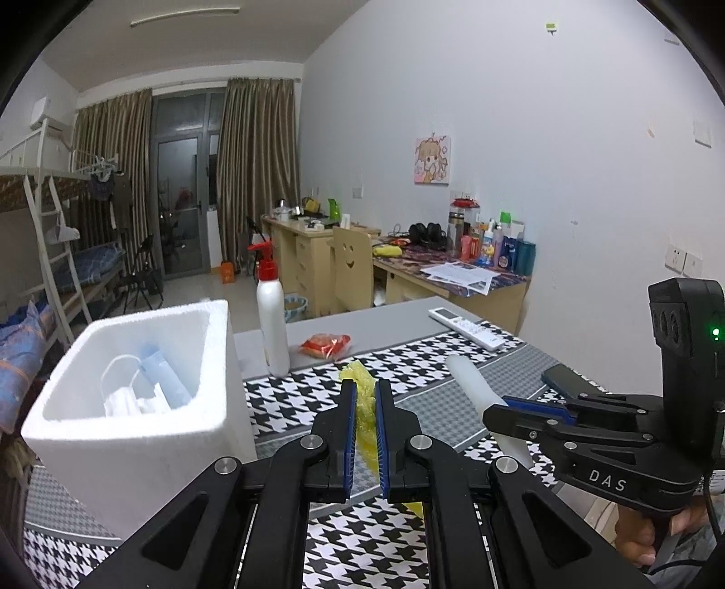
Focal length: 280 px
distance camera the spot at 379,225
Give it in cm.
~207.3 cm
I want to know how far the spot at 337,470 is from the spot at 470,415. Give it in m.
~0.325 m
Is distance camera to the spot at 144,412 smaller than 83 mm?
nope
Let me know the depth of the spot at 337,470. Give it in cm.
~7.1 cm
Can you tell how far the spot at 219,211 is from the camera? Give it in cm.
~310.1 cm
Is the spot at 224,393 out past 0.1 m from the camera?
yep
